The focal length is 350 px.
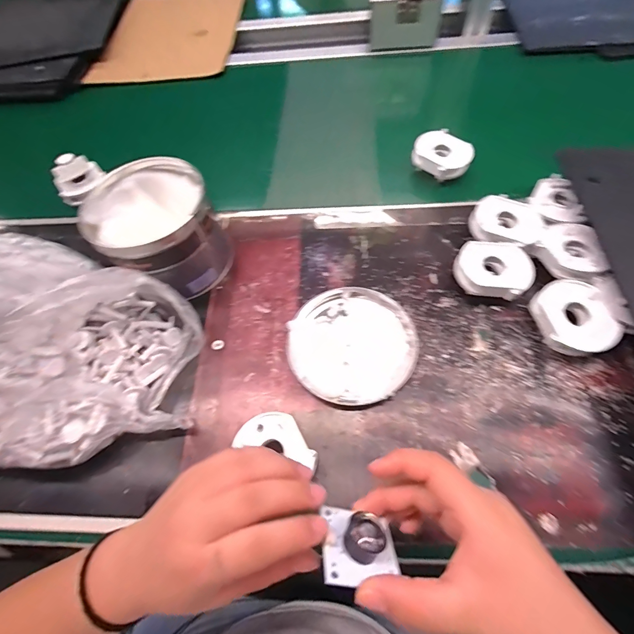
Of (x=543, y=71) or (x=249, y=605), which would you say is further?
(x=543, y=71)

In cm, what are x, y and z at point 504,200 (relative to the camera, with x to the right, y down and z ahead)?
(21.1, -13.2, 39.3)

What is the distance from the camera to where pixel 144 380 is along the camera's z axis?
362 mm

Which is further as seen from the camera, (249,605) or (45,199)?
(45,199)

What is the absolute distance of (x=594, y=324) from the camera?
329mm

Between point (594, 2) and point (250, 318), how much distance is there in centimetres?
88.0

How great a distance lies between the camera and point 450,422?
0.324 meters

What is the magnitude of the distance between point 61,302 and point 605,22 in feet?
3.084

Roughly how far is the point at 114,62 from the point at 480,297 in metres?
0.864

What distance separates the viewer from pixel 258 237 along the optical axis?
452 mm

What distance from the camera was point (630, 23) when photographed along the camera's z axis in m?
0.608

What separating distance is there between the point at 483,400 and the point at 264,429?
0.680ft

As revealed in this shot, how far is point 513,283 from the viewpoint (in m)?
0.355

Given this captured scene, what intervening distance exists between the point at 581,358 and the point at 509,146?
58.6cm

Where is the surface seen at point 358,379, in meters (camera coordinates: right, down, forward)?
(0.041, 0.062, 0.350)

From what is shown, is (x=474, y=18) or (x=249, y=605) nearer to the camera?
(x=249, y=605)

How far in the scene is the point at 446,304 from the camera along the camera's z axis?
1.262ft

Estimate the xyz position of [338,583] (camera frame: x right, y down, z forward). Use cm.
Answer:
(1.1, 13.5, 17.6)

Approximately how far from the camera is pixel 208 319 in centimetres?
39.5

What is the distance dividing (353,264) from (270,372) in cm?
16.4

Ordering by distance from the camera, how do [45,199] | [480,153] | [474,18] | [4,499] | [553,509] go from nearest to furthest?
[553,509] → [4,499] → [474,18] → [480,153] → [45,199]

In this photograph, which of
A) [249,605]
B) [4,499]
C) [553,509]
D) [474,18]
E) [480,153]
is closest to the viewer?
[553,509]

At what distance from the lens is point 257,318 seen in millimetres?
395
